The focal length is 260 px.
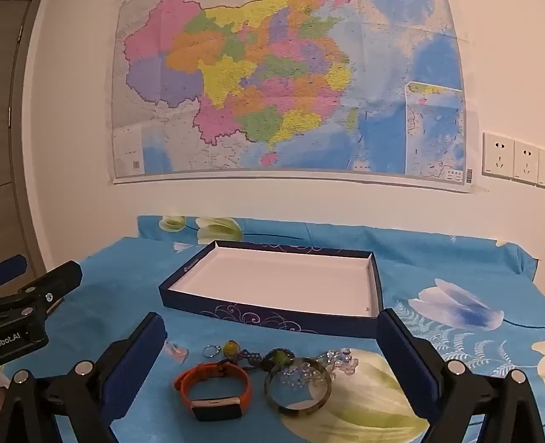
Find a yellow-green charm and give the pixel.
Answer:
[229,347]

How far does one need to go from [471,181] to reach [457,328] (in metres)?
0.319

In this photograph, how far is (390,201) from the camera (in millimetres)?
480

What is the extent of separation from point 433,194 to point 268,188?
1.140 ft

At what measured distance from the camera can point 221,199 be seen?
0.591 m

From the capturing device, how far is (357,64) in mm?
419

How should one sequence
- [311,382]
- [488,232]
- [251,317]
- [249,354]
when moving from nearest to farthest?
[311,382], [249,354], [251,317], [488,232]

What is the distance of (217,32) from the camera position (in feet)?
1.552

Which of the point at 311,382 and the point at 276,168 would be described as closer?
the point at 311,382

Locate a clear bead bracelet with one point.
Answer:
[336,360]

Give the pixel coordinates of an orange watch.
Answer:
(212, 387)

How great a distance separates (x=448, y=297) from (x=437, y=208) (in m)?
0.205

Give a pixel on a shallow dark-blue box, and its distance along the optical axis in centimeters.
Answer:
(267, 314), 28.9 centimeters

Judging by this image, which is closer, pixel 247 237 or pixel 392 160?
pixel 392 160

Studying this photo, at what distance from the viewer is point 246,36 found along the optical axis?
0.460m

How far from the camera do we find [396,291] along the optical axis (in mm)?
349

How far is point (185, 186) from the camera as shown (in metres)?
0.612

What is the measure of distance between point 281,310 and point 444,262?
368mm

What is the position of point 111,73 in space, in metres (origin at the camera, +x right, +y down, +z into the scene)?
(-0.489, -0.470, 0.587)

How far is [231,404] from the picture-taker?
168 mm

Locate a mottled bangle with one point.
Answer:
(298, 385)

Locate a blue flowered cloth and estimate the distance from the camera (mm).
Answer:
(386, 422), 154 mm

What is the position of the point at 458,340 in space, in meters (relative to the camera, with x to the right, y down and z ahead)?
(0.230, 0.140, 0.231)
